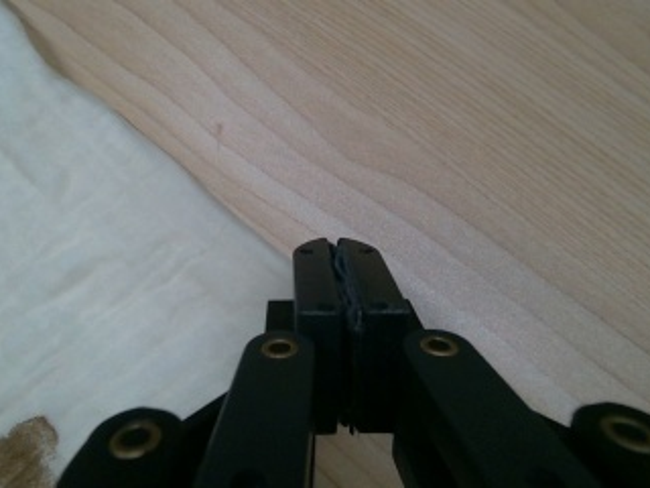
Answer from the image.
How far back from the lens is the point at (114, 318) in centimetres?
Answer:
The distance between the lens and the point at (114, 318) is 11.2 cm.
How far back from the lens is the point at (15, 259) in centimetres?
Answer:
The distance between the lens and the point at (15, 259) is 11.6 cm.
How far back from the lens is the point at (155, 367) in centimetres?
Answer:
The distance between the lens and the point at (155, 367) is 10.8 cm.
